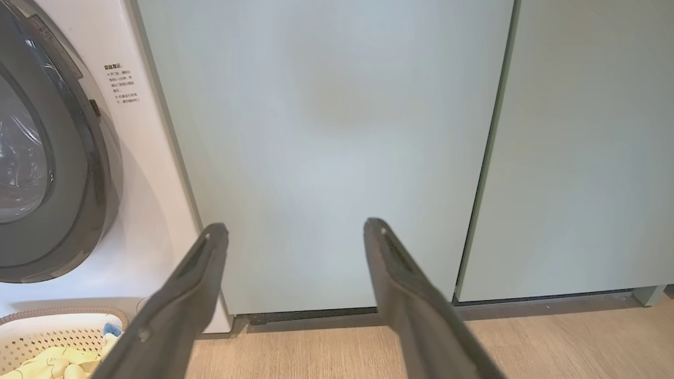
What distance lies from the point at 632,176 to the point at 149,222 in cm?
72.6

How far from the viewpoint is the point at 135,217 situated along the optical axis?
0.48 m

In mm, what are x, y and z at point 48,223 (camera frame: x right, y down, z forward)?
(-424, 50, 437)

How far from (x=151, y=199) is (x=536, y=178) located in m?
0.56

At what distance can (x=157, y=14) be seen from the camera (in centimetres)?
34.4

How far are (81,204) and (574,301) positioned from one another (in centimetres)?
92.3

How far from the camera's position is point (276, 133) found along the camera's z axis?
0.43 meters

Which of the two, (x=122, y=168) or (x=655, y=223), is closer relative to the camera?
(x=122, y=168)

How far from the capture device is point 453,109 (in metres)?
0.44

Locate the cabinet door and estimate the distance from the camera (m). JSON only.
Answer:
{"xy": [295, 225], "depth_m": 0.512}

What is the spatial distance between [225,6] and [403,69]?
0.712 ft

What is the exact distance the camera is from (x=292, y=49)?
0.38m

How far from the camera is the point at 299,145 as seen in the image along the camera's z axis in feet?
1.46

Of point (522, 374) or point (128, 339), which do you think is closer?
point (128, 339)

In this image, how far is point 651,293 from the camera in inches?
28.08

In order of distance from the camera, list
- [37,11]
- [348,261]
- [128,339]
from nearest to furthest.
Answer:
[128,339] → [37,11] → [348,261]

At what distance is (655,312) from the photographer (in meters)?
0.72

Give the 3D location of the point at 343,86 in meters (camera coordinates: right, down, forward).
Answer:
(0.007, -0.126, 0.412)
